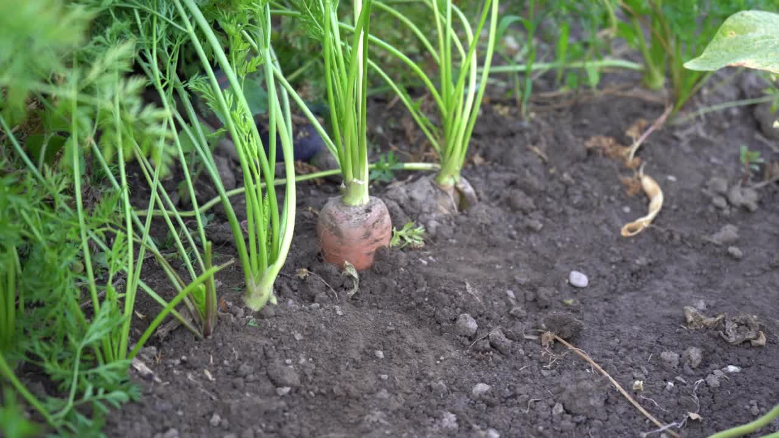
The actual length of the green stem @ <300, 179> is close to 167mm.
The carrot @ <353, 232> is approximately 41mm in width.
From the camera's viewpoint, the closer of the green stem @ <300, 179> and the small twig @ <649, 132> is the green stem.
